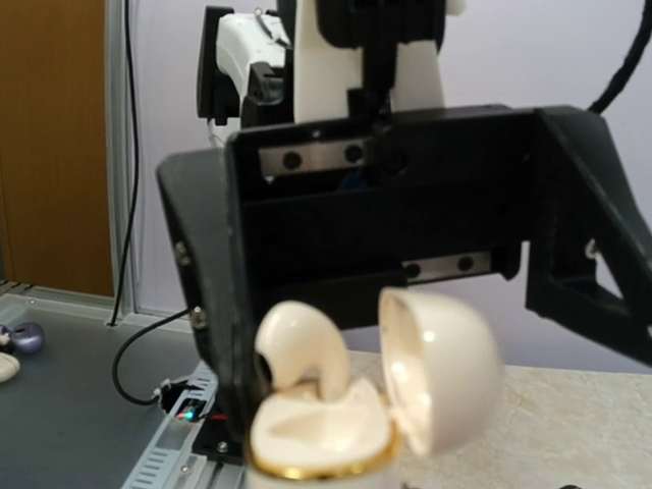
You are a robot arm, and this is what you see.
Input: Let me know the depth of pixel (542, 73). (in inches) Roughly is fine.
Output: 26 in
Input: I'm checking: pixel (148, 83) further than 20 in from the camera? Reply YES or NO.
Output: YES
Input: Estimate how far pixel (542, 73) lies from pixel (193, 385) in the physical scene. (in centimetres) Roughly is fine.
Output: 63 cm
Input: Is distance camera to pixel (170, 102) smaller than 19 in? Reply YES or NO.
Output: NO
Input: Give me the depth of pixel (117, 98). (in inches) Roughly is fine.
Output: 28 in
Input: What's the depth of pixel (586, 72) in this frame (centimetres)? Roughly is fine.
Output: 65 cm
